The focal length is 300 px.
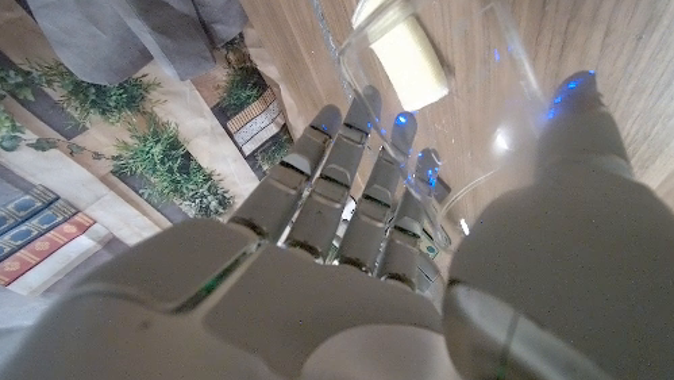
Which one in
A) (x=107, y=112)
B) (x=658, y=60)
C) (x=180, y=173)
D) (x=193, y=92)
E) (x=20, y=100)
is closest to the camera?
(x=658, y=60)

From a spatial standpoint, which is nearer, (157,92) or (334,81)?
(334,81)

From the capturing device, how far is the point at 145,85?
0.508m

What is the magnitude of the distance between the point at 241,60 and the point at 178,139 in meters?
0.176

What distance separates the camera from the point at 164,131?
0.559 meters

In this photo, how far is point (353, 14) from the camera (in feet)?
1.022

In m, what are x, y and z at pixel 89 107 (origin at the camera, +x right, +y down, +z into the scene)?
(-0.350, -0.109, 0.480)

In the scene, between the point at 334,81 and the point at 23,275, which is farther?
the point at 23,275

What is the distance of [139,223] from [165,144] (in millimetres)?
156

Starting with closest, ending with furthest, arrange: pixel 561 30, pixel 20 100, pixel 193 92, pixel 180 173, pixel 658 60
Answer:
pixel 658 60, pixel 561 30, pixel 20 100, pixel 193 92, pixel 180 173

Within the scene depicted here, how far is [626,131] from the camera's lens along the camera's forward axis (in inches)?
6.57

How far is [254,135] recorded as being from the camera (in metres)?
0.675

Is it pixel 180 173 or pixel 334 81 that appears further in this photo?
pixel 180 173

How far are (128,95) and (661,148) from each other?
620mm

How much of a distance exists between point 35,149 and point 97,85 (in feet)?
0.377

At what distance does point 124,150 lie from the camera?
0.541m

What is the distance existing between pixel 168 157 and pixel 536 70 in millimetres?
591

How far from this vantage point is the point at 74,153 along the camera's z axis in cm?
50.3

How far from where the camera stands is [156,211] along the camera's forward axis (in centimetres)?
62.6

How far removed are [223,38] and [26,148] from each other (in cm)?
30.9

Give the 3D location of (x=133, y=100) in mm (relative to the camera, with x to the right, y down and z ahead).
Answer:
(-310, -127, 509)

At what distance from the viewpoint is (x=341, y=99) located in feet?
1.589

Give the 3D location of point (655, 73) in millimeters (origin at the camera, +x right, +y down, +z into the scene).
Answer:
(166, -56, 137)
